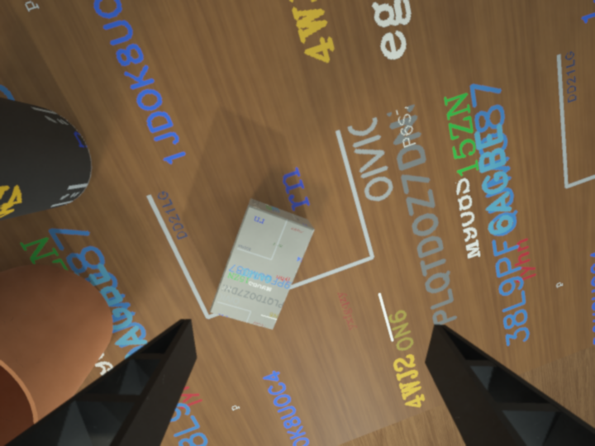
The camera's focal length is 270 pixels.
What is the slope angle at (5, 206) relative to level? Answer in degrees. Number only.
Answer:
90
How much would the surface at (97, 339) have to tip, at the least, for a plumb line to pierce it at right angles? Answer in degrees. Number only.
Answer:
86
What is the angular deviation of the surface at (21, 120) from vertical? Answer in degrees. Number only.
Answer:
0
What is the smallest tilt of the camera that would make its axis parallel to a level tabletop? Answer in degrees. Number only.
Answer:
75
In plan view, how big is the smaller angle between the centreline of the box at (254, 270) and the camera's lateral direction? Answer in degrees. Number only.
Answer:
68
